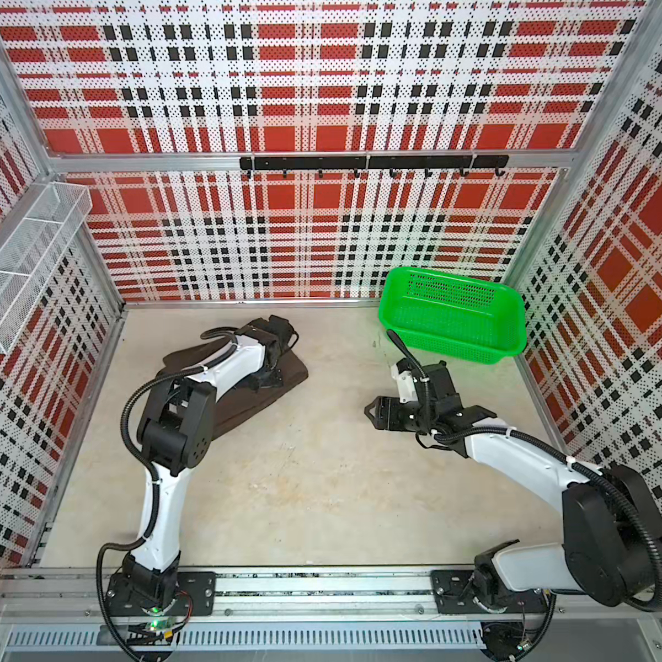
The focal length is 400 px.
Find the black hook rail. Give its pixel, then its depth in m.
(319, 163), 0.908 m
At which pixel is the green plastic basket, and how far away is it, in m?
(471, 318), 1.195 m
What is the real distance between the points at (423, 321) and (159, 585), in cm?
92.2
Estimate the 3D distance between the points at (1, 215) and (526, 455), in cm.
100.7
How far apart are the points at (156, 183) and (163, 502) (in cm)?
74.7
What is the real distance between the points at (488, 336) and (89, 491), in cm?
109.4
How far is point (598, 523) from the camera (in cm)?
42.9
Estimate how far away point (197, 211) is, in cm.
105.3
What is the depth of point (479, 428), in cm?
60.5
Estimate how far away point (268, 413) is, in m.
1.00
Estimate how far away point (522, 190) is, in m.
1.01
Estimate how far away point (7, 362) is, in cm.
81.2
